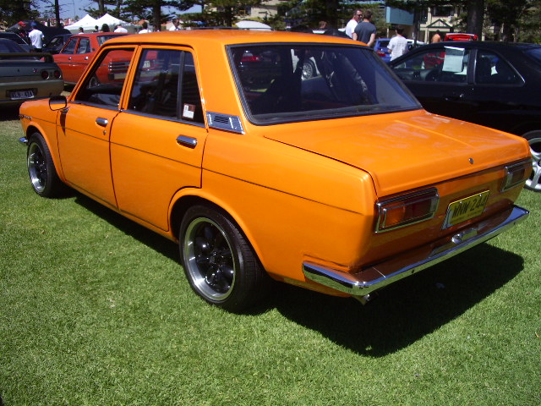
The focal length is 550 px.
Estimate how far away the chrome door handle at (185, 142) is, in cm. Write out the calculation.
Edges: (176, 139), (196, 144)
Real span ~ 10.8 cm
Apparent span = sqrt((196 - 176)**2 + (144 - 139)**2) = 21 px
Distance from the camera = focal length * real span / apparent span = 550 * 10.8 / 21 = 282.9 cm
